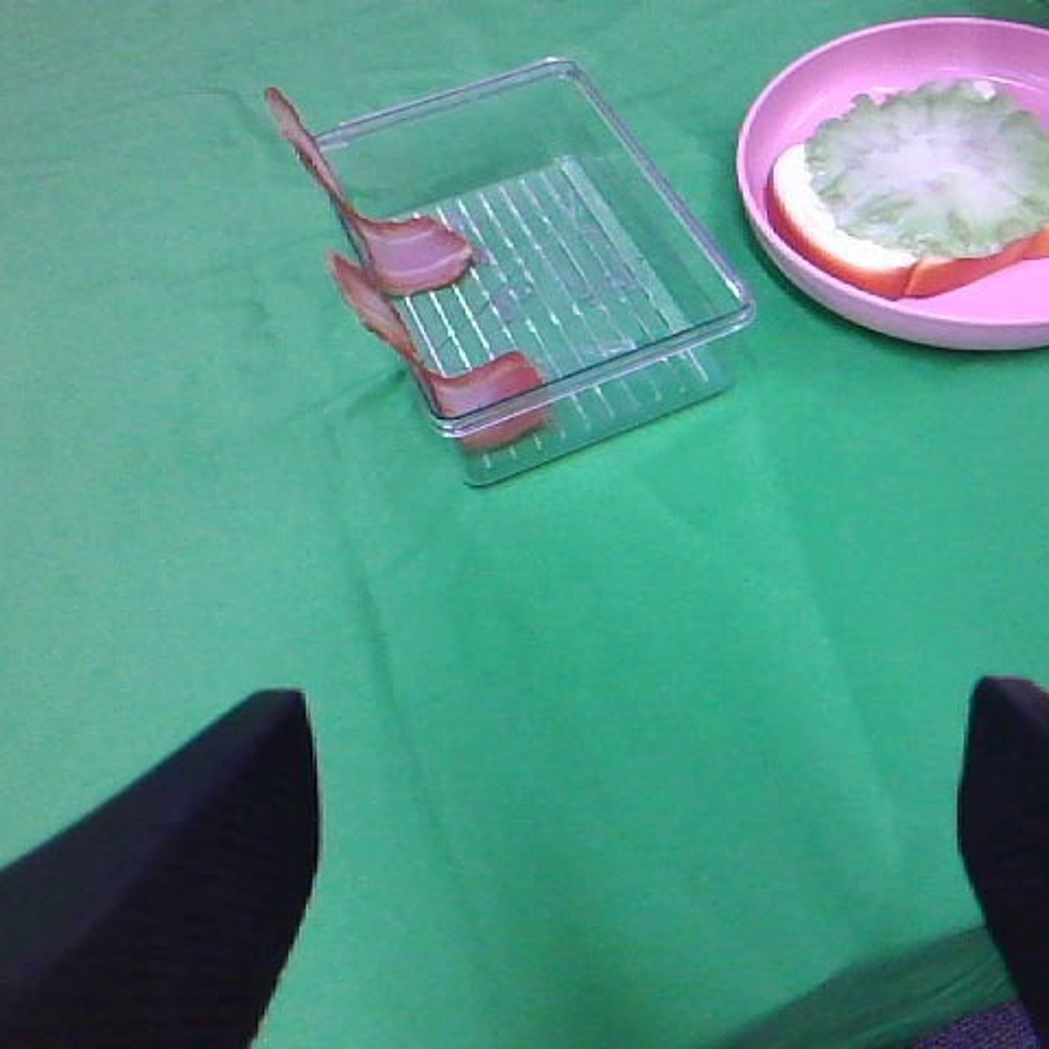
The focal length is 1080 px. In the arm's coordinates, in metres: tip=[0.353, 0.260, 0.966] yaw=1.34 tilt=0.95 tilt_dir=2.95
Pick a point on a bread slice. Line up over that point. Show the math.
Bread slice: pixel (884, 272)
Where the gripper would land: (655, 1031)
Offset right in the image ~ 0.099 m
Offset up in the image ~ 0.288 m
Image right, in the arm's axes = (cos(yaw), sin(yaw)) = (cos(1.34), sin(1.34)) = (0.229, 0.973)
Image up, in the arm's axes = (-sin(yaw), cos(yaw)) = (-0.973, 0.229)
Move = offset right * image right + offset up * image up = 0.099 * (0.229, 0.973) + 0.288 * (-0.973, 0.229) = (-0.258, 0.162) m
Goal = tip + move = (0.353, 0.260) + (-0.258, 0.162) = (0.095, 0.422) m
Length of the move = sqrt((-0.258)**2 + 0.162**2) = 0.305 m
Lined up to begin with (within 0.02 m)? 0.305 >= 0.02, so no
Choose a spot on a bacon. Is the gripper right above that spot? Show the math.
Bacon: pixel (416, 252)
Where the gripper would land: (655, 1031)
Offset right in the image ~ -0.109 m
Offset up in the image ~ 0.323 m
Image right, in the arm's axes = (cos(yaw), sin(yaw)) = (cos(1.34), sin(1.34)) = (0.229, 0.973)
Image up, in the arm's axes = (-sin(yaw), cos(yaw)) = (-0.973, 0.229)
Move = offset right * image right + offset up * image up = -0.109 * (0.229, 0.973) + 0.323 * (-0.973, 0.229) = (-0.339, -0.032) m
Goal = tip + move = (0.353, 0.260) + (-0.339, -0.032) = (0.014, 0.228) m
Length of the move = sqrt((-0.339)**2 + (-0.032)**2) = 0.341 m
Lined up (within 0.02 m)? 0.341 >= 0.02, so no
